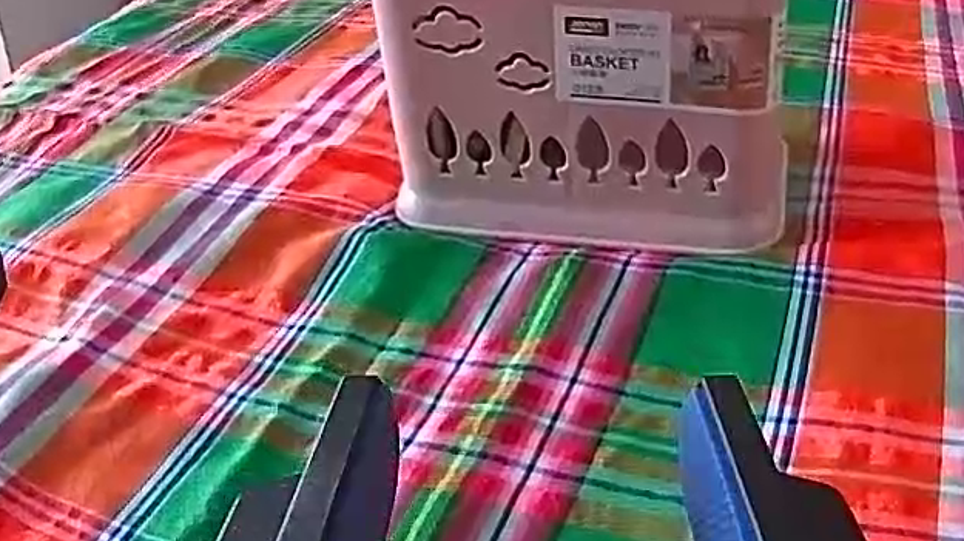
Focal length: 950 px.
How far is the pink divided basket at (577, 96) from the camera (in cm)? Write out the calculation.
True span ≈ 13.7 cm
Edges: (378, 33), (781, 33)
Apparent span = 781 − 378 = 403 px
Depth = focal length × true span / apparent span = 950 × 13.7 / 403 = 32.3 cm
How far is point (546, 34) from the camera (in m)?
0.312
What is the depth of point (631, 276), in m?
0.317
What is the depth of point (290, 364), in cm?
29.1
